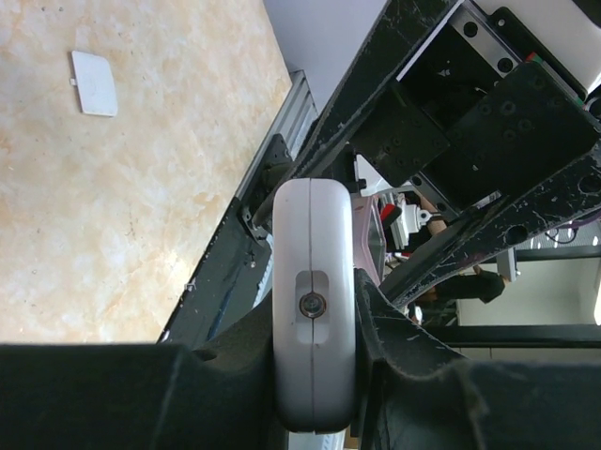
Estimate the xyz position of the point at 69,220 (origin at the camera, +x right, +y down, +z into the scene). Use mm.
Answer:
(-175, -3, 317)

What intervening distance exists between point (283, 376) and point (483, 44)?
0.483 ft

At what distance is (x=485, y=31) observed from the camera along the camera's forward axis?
153 mm

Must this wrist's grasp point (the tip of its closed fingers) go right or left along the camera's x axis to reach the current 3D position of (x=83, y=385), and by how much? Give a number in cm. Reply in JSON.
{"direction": "left", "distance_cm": 2.7}

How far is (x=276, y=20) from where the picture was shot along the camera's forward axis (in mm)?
742

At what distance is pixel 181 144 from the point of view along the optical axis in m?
0.447

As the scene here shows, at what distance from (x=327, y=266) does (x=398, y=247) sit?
59.17 inches

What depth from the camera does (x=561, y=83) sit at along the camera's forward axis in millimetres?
144

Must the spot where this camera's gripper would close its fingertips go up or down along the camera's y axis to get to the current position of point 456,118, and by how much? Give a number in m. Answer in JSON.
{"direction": "up", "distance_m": 0.069}

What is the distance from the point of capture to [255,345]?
0.084m

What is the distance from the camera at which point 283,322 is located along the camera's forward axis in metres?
0.081

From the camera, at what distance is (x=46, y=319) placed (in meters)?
0.294

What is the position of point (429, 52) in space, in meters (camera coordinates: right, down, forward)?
(0.057, -0.076, 0.174)

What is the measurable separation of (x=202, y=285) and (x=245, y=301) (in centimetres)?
8.6

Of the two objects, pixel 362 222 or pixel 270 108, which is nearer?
pixel 270 108

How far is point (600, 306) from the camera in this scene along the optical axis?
157.15 inches

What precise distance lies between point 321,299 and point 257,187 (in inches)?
20.27

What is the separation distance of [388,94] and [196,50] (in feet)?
1.218

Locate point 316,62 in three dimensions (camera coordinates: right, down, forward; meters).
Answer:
(0.033, -0.318, 0.791)

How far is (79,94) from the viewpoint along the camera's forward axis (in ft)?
1.096

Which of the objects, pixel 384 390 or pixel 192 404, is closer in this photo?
pixel 192 404

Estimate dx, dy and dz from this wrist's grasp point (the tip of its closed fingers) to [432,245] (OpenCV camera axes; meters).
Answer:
(0.053, -0.010, 0.041)

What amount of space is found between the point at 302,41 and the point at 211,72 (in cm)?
31.5

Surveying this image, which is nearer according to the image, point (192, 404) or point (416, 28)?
point (192, 404)

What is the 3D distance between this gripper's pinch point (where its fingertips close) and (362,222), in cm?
81.3

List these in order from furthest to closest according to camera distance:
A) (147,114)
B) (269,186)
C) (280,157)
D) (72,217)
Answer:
(280,157) → (269,186) → (147,114) → (72,217)

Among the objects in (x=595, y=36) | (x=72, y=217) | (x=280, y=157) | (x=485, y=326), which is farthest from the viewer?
(x=485, y=326)
